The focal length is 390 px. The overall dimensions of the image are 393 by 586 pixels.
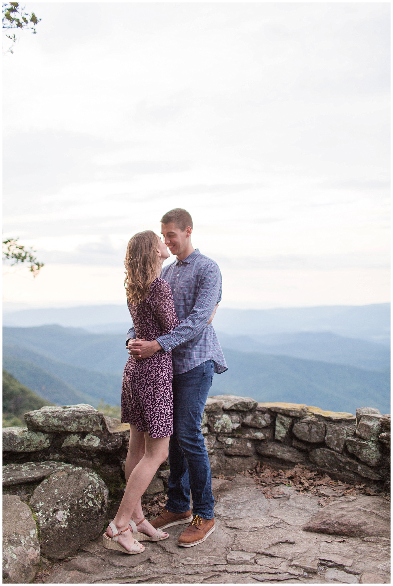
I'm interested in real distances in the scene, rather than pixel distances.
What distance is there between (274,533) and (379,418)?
1.50m

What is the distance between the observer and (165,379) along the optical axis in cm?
277

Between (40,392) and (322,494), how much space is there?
65.3 meters

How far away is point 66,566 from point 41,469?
73 cm

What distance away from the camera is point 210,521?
2965 mm

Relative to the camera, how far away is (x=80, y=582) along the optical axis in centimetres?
243

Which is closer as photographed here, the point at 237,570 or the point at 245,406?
the point at 237,570

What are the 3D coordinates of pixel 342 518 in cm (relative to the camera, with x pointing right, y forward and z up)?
(112, 299, -174)

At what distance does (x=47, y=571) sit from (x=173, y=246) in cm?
240

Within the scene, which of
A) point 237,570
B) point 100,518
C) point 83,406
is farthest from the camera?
point 83,406

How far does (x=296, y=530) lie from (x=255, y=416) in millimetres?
1299

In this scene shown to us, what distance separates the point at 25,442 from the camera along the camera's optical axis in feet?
10.6

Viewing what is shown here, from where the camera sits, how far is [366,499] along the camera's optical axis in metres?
3.34

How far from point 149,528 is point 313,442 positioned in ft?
6.23

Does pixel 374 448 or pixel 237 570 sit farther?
pixel 374 448

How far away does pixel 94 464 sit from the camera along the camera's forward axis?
335cm

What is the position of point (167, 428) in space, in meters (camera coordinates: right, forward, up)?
(-0.21, 2.72, -0.95)

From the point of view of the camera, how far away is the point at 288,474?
3.93 m

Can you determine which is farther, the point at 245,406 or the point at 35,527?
the point at 245,406

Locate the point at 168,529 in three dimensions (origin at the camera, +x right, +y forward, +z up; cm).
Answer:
(-22, 306, -186)

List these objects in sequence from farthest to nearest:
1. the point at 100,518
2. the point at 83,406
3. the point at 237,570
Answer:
the point at 83,406 > the point at 100,518 > the point at 237,570

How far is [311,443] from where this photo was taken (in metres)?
4.02

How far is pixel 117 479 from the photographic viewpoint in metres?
3.39
